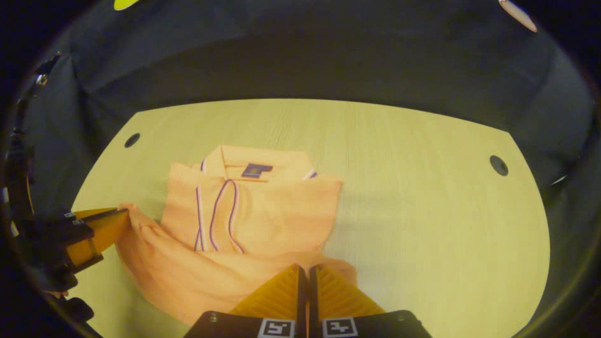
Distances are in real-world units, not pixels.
Question: Estimate the distance that separates the point at (383, 123) and the point at (440, 269).
Answer: 0.295 m

Question: Depth reading at the point at (159, 62)?
Answer: 0.340 m

Question: Less than 0.17 m between the lens and the point at (383, 123)?
Answer: No

Question: Which is closer to the camera if you compare the point at (328, 240) and the point at (397, 184)?
Answer: The point at (328, 240)

Question: Quick one: depth of the point at (264, 199)?
Answer: 0.240 m

